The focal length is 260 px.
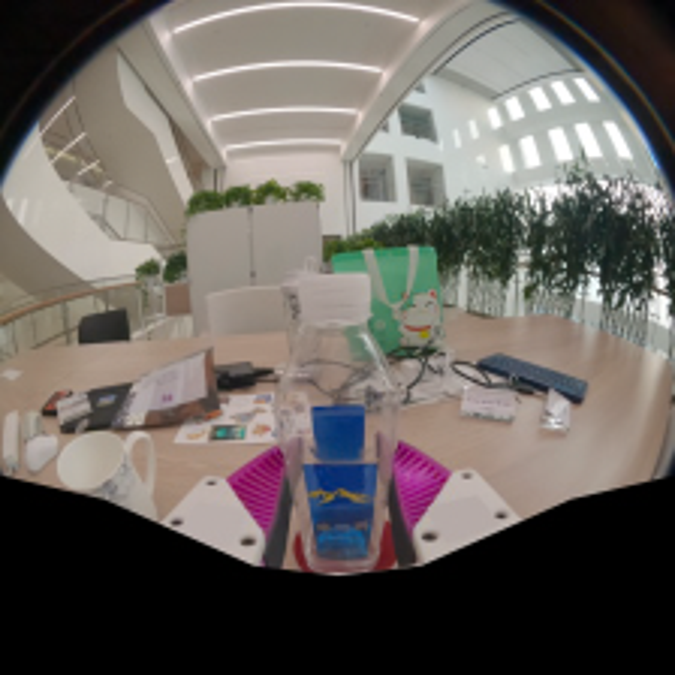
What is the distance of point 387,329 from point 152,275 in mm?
3246

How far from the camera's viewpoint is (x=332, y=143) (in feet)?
20.87

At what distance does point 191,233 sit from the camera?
8.138 feet

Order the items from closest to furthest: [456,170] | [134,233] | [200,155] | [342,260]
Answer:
[342,260] → [134,233] → [456,170] → [200,155]

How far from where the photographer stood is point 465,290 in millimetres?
3197

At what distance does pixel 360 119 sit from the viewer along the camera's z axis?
15.252 ft

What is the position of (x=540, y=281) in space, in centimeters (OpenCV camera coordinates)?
(202.0, -54.3, 200.6)

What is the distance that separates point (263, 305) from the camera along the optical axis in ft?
3.25

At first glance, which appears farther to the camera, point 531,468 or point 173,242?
point 173,242

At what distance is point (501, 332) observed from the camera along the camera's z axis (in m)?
0.84

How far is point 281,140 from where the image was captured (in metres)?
5.96

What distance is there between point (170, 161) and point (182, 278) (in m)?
3.94

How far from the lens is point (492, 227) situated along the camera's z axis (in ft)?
7.86

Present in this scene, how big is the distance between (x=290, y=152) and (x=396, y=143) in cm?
313.9

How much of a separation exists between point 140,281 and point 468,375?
3.54 metres

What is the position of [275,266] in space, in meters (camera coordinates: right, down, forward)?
(-0.698, -0.763, 2.776)

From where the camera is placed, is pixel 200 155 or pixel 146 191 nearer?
pixel 146 191
